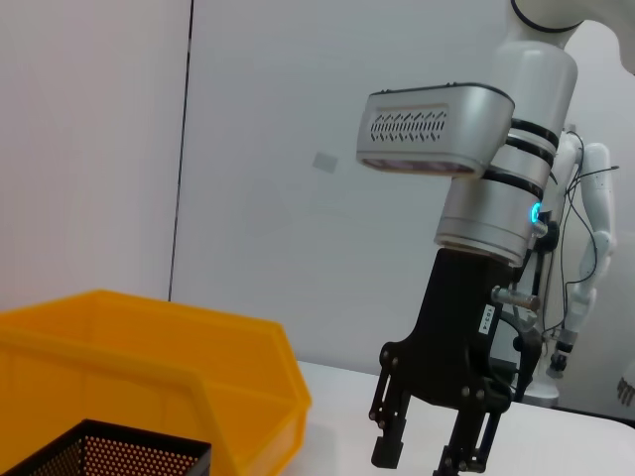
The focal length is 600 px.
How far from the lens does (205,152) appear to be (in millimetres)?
812

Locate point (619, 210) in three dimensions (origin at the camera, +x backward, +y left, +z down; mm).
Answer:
(-2531, -1279, -123)

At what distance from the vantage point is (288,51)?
2.533ft

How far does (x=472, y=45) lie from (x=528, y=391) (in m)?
1.887

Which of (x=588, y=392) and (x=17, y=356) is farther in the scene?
(x=588, y=392)

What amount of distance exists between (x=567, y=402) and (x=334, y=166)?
2462 millimetres

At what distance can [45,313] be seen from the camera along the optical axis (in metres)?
0.485

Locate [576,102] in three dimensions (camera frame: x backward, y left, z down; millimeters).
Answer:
(-2510, -1094, -568)

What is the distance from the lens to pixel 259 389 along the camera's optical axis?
1.645 feet

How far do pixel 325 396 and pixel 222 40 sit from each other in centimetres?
46.9

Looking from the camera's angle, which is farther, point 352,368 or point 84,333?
point 352,368

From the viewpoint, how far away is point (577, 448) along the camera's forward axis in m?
0.607

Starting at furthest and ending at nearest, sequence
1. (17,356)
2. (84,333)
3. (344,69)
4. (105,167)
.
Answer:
(344,69) > (105,167) > (84,333) > (17,356)

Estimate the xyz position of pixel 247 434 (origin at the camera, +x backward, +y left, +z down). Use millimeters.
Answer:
(-503, 52, 161)

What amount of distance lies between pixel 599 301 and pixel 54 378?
8.877 ft

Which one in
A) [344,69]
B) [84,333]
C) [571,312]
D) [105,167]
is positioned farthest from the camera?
[571,312]

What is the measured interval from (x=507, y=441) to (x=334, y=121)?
0.421 metres

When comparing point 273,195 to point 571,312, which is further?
point 571,312

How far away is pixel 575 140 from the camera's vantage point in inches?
86.47

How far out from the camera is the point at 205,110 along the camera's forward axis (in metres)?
0.806

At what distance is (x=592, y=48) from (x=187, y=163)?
221.5 centimetres

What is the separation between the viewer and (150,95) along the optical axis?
2.411ft

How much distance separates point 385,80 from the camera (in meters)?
0.747
